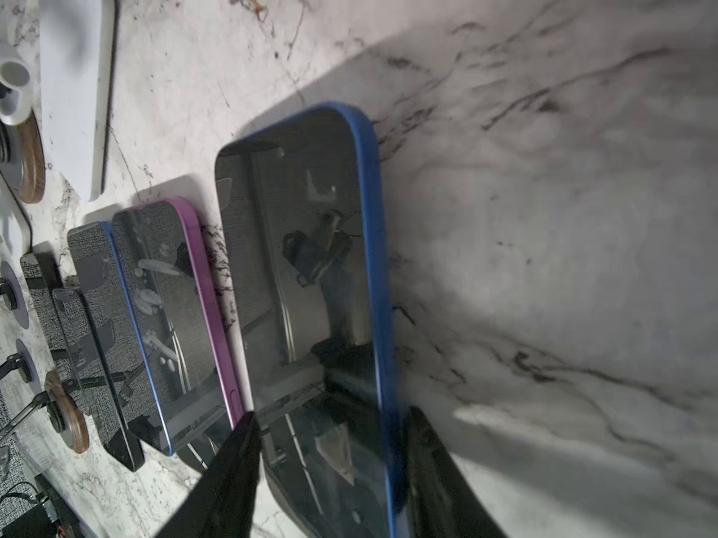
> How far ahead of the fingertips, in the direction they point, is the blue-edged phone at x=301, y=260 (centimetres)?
2.0 centimetres
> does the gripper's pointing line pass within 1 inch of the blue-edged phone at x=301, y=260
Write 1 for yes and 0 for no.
0
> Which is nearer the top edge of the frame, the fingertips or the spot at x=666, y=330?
the spot at x=666, y=330
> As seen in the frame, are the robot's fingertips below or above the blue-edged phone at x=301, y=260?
below
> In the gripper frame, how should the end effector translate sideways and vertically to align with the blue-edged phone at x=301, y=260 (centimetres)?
left by 0.4 centimetres, up by 4.6 centimetres
